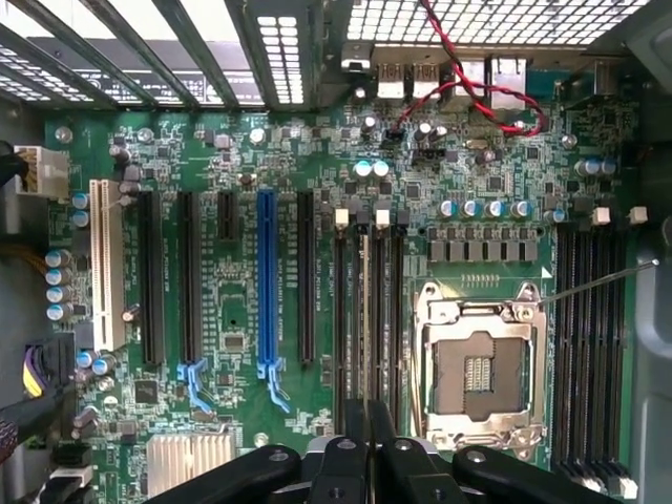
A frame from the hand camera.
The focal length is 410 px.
Estimate depth: the point at (492,92).
A. 19.5 centimetres
B. 35.9 centimetres
C. 66.2 centimetres
A
Estimate depth: the point at (529,370).
A. 40.0 centimetres
B. 22.9 centimetres
B
Estimate depth: the point at (486,347).
A. 46.9 centimetres
B. 22.8 centimetres
C. 198.0 centimetres
D. 96.4 centimetres
B
Estimate depth: the point at (617,101).
A. 3.6 centimetres
B. 12.3 centimetres
C. 6.6 centimetres
D. 22.8 centimetres
D
Estimate depth: the point at (284,217).
A. 12.5 centimetres
B. 39.6 centimetres
C. 22.3 centimetres
C
Estimate depth: the point at (575,395).
A. 22.9 centimetres
B. 10.6 centimetres
A
I need the actual distance from the point at (492,92) to the point at (486,347), not the on-screen one.
A. 13.3 centimetres
B. 45.5 centimetres
C. 24.5 centimetres
D. 84.2 centimetres
A
Estimate the distance from the camera to the point at (215,68).
A. 16.8 centimetres
B. 32.1 centimetres
A
